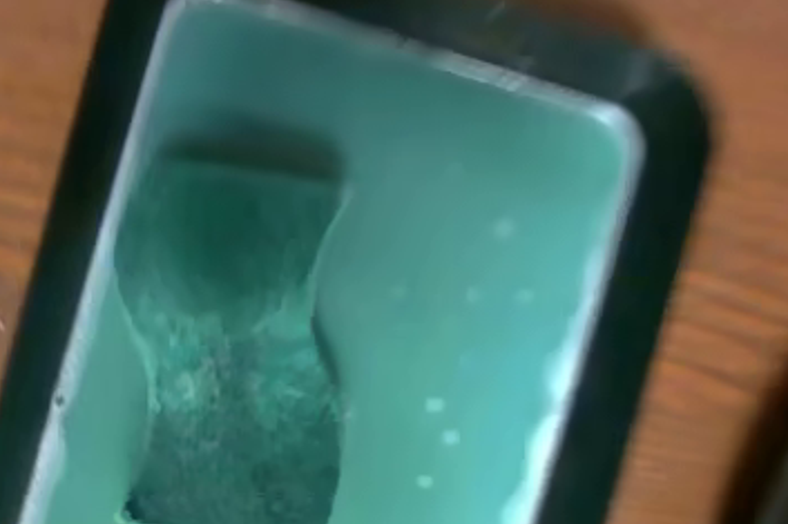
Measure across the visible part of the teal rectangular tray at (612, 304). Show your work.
Physical span: about 20.0 cm
Edge pixels: (28, 295), (617, 476)
Span in the image = sqrt((617 - 28)^2 + (476 - 295)^2) = 616 px
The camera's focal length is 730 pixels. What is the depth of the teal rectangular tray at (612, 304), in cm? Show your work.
Depth = focal length * physical span / span in the image = 730 * 20.0 / 616 = 23.7 cm
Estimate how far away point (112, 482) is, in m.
0.25
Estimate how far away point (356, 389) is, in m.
0.25
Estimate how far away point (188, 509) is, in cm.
22.1
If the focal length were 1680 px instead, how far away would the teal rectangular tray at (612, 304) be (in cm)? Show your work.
Depth = focal length * physical span / span in the image = 1680 * 20.0 / 616 = 54.5 cm
